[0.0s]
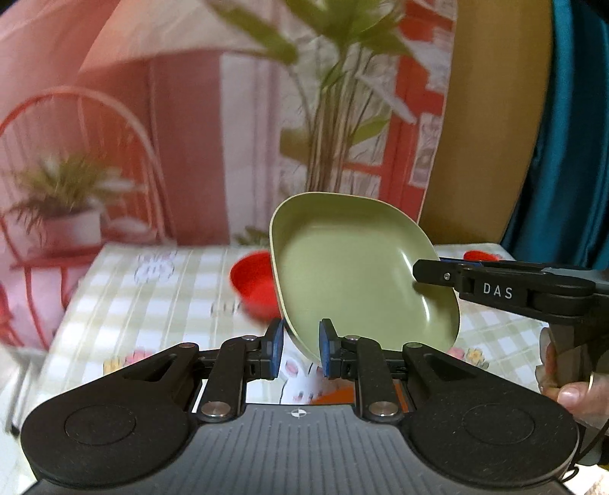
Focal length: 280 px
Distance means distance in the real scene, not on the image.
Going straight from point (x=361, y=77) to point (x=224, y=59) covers 211 millimetres.
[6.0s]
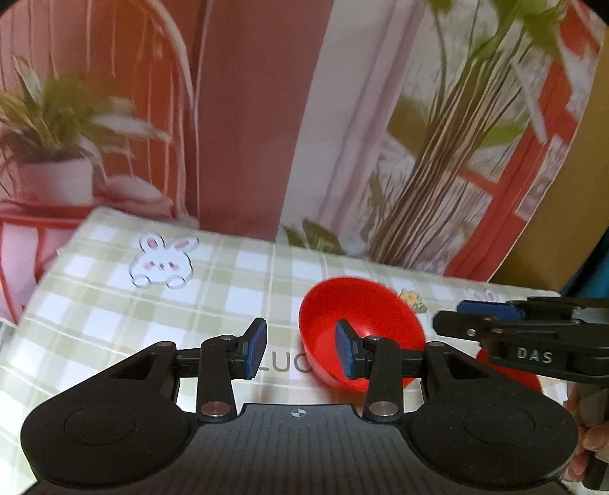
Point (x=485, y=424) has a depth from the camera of 45 millimetres.
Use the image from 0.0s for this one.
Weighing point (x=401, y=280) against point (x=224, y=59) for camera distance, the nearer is point (x=401, y=280).
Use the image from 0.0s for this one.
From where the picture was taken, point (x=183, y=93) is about 356 millimetres away.
